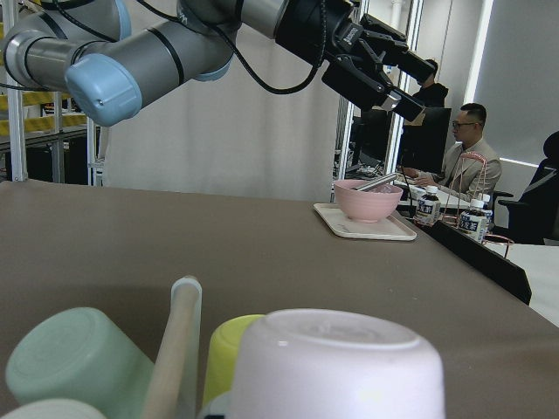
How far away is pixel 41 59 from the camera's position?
1.808 ft

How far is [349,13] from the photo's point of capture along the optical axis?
0.428m

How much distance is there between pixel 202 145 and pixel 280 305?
1.363 metres

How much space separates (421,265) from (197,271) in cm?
46.3

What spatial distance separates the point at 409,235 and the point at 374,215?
0.113 meters

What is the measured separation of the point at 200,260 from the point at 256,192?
118.3cm

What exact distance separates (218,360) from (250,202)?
3.386 feet

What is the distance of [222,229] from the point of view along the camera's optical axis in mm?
975

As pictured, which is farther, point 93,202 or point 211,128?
point 211,128

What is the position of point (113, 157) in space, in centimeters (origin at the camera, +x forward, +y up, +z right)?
(181.9, 22.8, -75.0)

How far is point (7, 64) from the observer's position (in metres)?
0.579

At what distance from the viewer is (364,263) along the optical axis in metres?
0.839

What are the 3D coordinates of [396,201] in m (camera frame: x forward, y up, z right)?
(1.138, 0.020, 0.328)

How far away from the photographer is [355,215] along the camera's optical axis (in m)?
1.136

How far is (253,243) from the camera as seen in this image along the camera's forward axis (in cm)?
89.7

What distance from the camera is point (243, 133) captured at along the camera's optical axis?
187.7cm

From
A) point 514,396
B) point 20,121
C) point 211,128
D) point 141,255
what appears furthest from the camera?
point 211,128

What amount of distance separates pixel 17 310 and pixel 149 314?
0.174 metres

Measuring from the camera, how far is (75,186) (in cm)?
125.0

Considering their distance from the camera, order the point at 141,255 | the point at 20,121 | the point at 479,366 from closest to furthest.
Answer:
the point at 479,366 < the point at 141,255 < the point at 20,121

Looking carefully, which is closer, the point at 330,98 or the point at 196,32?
the point at 196,32

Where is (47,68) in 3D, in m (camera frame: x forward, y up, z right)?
(0.547, 0.190, -0.317)
